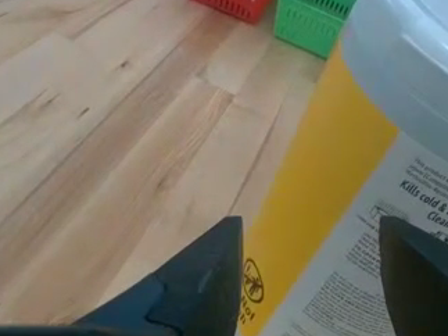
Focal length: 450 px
Can you tell me how I should move the hand, sideways, vertically and forward or back, to get to the tall white-lidded yellow canister at <440, 142> in cm? Roughly is fine. Answer in a sentence.
=> Shift 4 centimeters right, 1 centimeter up and 3 centimeters forward.
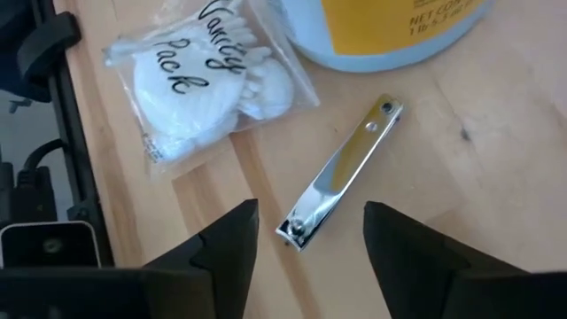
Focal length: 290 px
Can you tell me how I should move the hand, sideways, vertically and forward or back, to get to the silvery nail clipper at <341, 184> in cm? Roughly is fine. Answer in a sentence.
=> Shift 2 centimeters right, 0 centimeters up and 2 centimeters forward.
